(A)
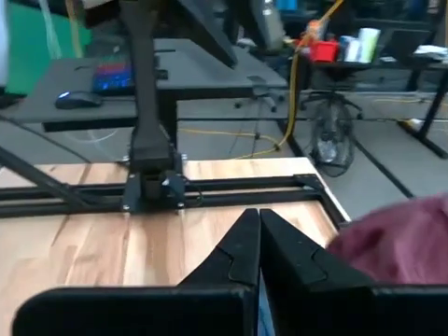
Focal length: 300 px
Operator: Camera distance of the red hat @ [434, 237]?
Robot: 0.23 metres, roughly.
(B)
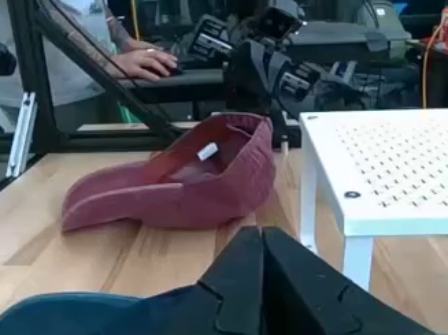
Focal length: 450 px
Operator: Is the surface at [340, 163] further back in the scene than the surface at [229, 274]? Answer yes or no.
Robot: Yes
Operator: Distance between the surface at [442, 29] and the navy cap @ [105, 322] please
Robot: My estimate is 2.71 metres.
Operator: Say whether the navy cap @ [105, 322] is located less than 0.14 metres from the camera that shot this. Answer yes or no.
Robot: No
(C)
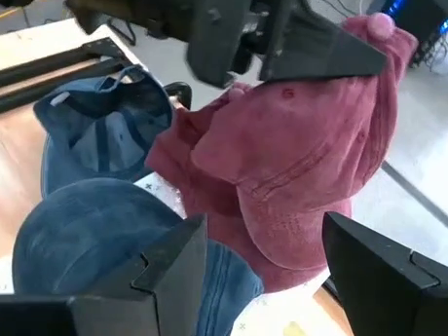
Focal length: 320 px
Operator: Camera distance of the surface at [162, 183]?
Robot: The camera is 0.36 metres from the surface at [162, 183].
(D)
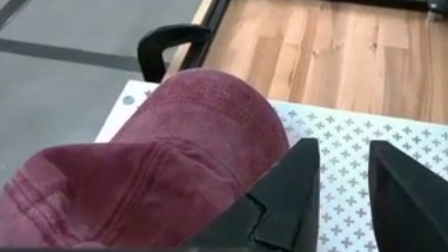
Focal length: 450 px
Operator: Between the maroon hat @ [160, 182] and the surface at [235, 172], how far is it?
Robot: Just about 0.05 metres.
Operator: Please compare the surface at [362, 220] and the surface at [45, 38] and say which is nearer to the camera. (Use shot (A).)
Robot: The surface at [362, 220] is nearer the lens.
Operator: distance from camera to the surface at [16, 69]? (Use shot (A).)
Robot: 3.07 metres or so.
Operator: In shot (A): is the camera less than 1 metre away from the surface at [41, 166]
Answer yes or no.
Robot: Yes
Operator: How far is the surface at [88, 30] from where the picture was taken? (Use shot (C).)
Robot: It's about 0.24 metres away.
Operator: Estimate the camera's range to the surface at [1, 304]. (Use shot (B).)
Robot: Depth: 0.39 metres.
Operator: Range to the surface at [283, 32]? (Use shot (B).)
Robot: Approximately 0.59 metres.
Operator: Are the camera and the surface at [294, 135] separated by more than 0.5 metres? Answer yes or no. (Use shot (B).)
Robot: Yes
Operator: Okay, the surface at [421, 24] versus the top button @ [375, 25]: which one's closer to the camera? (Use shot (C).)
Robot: The nearer one is the top button @ [375, 25].
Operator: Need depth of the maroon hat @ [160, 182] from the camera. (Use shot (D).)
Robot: It's roughly 0.28 metres from the lens.
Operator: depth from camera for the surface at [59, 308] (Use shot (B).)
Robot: I'd say 0.33 metres.
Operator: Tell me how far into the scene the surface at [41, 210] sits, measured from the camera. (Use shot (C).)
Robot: Around 0.29 metres.
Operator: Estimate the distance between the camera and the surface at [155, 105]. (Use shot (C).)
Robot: 0.56 metres or so.
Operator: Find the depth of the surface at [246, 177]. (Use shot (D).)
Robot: 0.30 metres, roughly.
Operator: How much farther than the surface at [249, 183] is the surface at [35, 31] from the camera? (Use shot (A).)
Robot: Close to 2.27 metres.
